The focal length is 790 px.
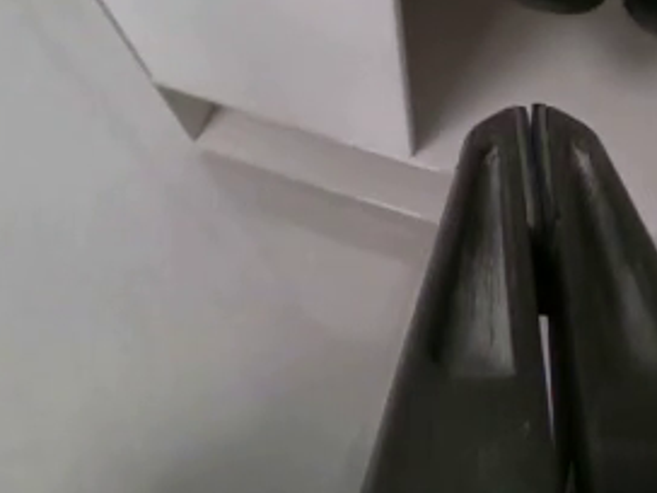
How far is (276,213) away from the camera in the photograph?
94.5cm

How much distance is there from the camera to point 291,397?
2.950 ft

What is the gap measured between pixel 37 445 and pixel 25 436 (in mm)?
18

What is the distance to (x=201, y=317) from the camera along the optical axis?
94.6cm

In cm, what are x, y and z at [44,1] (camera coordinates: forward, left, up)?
(112.8, 37.8, 33.5)

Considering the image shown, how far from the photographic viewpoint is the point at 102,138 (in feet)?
3.426

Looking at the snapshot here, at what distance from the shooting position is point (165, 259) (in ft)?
3.198

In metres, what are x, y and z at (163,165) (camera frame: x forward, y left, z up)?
(1.012, 0.197, 0.102)

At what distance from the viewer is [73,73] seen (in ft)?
3.558

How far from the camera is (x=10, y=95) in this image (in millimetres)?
1096

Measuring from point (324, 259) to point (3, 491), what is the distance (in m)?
0.423

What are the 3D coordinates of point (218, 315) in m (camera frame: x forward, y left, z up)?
(0.942, 0.120, -0.075)

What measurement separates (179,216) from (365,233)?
0.747 ft

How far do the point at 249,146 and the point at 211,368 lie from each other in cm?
26.3

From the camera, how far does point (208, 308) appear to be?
0.947 metres

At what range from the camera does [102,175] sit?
3.370 feet

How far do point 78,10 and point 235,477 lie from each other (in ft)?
2.025

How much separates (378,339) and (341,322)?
0.045 m
